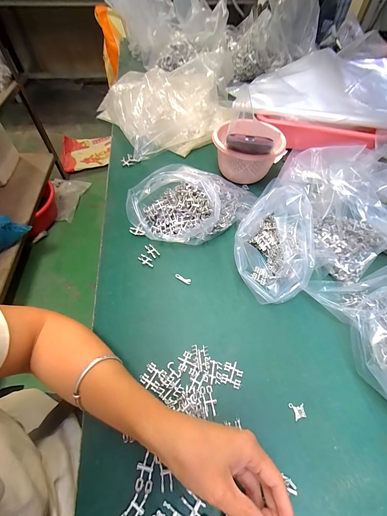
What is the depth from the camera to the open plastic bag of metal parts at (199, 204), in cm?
45.4
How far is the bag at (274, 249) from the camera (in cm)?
37.4
